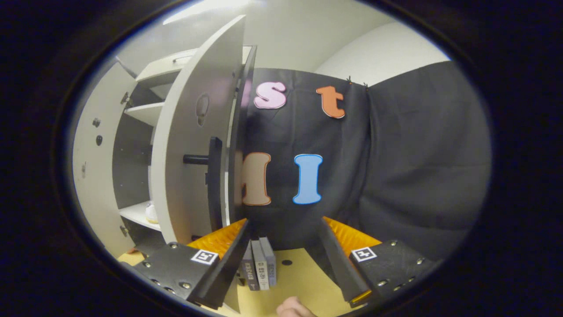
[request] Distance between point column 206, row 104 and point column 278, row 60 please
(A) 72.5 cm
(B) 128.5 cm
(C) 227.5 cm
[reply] C
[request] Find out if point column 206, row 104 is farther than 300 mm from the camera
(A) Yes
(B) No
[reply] B
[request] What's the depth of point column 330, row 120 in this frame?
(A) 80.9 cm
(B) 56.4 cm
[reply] A
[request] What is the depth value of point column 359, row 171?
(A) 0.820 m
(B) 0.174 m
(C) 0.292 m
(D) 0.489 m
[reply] A
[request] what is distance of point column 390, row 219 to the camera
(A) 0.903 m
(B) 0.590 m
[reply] B
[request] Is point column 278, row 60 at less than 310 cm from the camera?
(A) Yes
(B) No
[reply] A
